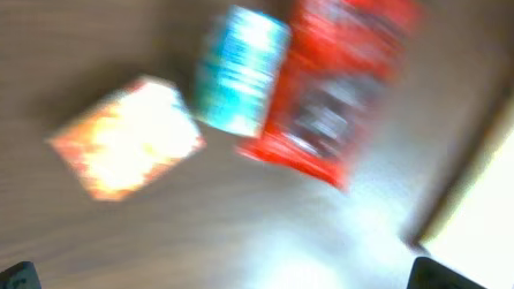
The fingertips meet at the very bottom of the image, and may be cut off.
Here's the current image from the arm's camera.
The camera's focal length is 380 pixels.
Question: Gripper needs to face the red snack bag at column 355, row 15. What's the shift across and up/down? Roughly is fine.
Answer: right by 0.10 m, then up by 0.04 m

Question: i need the depth for the red snack bag
Roughly is fine.
Answer: 0.28 m

